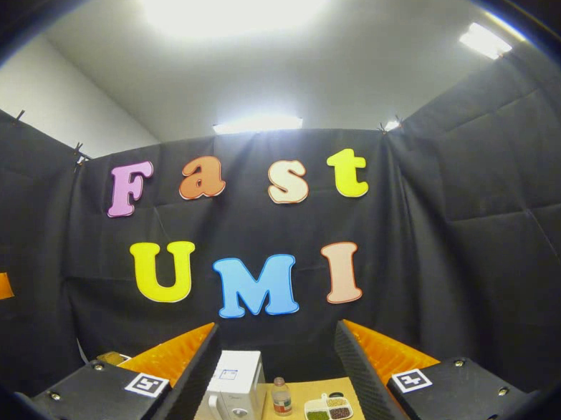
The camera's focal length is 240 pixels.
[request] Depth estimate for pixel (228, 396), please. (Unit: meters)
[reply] 0.371 meters
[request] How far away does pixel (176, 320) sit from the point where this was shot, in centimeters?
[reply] 78.6 centimeters
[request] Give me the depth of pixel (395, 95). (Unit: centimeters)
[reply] 214.4 centimeters
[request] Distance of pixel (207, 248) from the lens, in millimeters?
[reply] 909 millimeters
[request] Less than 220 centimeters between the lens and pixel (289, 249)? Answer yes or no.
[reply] yes
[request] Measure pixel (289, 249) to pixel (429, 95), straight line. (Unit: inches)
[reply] 108.3 inches
